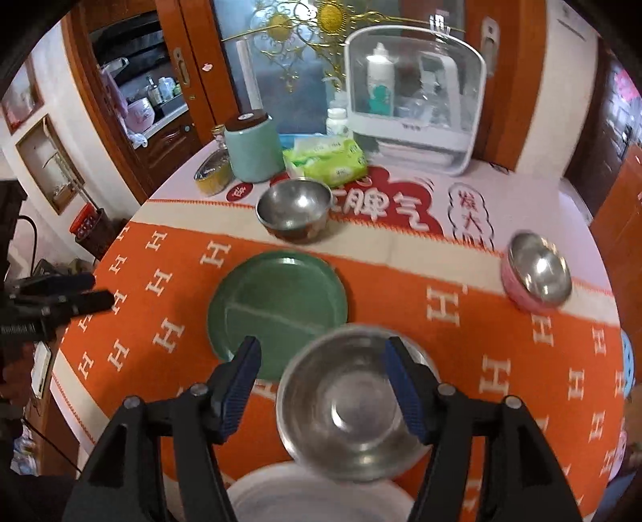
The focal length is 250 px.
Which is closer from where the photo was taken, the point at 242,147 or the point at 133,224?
the point at 242,147

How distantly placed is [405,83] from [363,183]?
226mm

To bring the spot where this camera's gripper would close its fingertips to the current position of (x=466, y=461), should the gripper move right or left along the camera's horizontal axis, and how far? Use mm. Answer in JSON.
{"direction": "right", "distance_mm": 37}

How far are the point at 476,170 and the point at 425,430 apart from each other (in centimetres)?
58.4

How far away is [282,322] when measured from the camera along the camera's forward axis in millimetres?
296

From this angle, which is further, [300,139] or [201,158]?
[201,158]

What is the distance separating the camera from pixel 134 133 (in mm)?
862

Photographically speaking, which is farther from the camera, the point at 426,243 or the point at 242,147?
the point at 242,147

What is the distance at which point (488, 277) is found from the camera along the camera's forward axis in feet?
0.988

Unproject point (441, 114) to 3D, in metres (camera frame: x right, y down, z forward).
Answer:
(0.220, -0.297, 0.339)

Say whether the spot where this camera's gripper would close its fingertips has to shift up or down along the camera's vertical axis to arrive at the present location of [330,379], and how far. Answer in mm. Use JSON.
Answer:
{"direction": "down", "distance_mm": 73}

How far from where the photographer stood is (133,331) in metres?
0.307

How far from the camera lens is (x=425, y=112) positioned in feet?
1.160

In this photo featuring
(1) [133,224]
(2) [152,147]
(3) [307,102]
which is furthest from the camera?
(2) [152,147]

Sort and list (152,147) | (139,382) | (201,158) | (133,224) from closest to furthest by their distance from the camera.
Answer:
(139,382) → (133,224) → (201,158) → (152,147)

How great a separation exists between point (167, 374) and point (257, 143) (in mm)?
417

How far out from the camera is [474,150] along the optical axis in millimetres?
473

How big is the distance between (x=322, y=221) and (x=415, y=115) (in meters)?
0.289

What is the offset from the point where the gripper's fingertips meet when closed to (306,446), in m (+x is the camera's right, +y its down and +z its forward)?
(-0.015, 0.121, 0.059)

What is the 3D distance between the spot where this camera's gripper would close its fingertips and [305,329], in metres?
0.161

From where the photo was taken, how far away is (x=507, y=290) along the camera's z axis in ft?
0.883

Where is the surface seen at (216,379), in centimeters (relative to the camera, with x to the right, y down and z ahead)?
(-4.1, 4.0, 8.3)

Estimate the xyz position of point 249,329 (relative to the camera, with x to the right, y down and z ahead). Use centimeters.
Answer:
(-9.1, 6.7, 29.4)

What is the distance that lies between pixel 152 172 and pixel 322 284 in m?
1.406

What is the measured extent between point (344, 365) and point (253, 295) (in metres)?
0.150

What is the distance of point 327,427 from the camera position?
225 mm

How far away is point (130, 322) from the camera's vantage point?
1.039 ft
